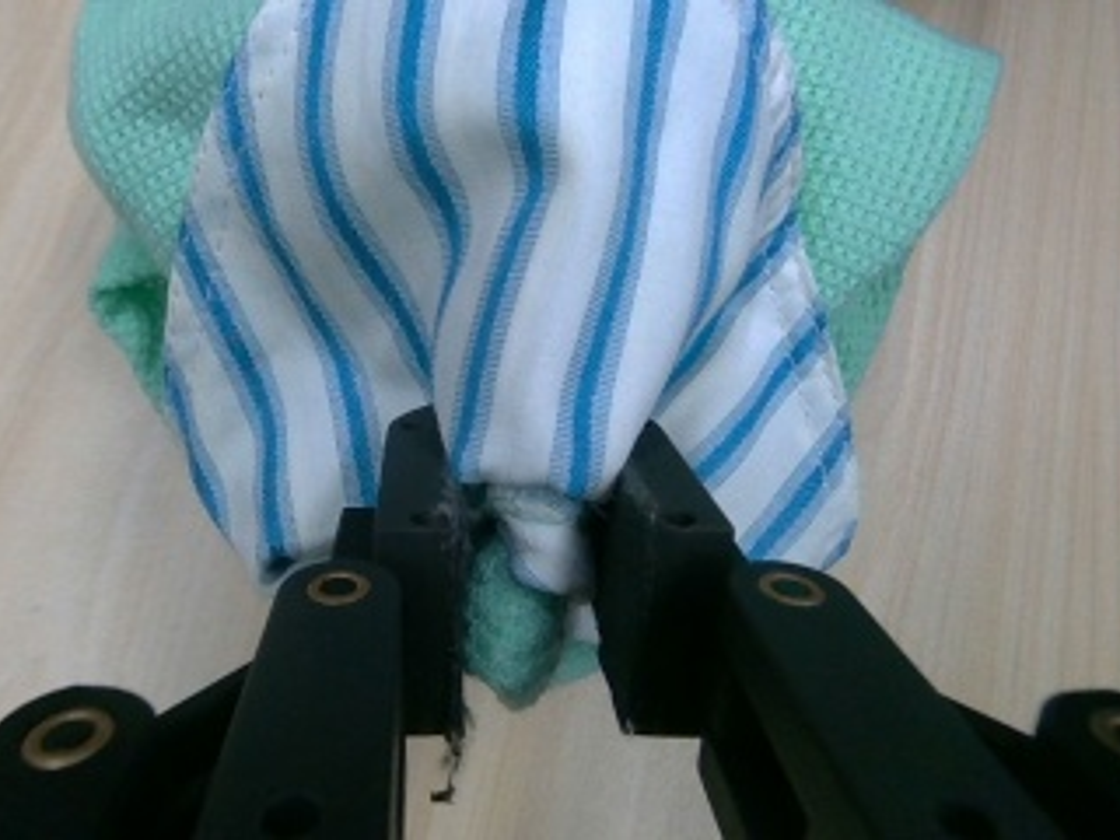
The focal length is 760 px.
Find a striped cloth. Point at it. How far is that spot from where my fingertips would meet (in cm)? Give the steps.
Where the fingertips would meet: pixel (516, 470), depth ≈ 11.4 cm
Striped cloth: pixel (491, 239), depth ≈ 8.3 cm
Ahead = object depth - fingertip depth = 8.3 - 11.4 = -3.1 cm
Right of the fingertips ≈ -0.5 cm
Down from the fingertips ≈ -2.7 cm
Total distance = sqrt(ahead^2 + right^2 + down^2) = sqrt((-3.1)^2 + (-0.5)^2 + (-2.7)^2) = 4.1 cm
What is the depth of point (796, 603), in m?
0.069
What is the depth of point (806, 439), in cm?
9.7
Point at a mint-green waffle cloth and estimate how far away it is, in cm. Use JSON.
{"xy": [897, 85], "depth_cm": 10.0}
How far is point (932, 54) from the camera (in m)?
0.102
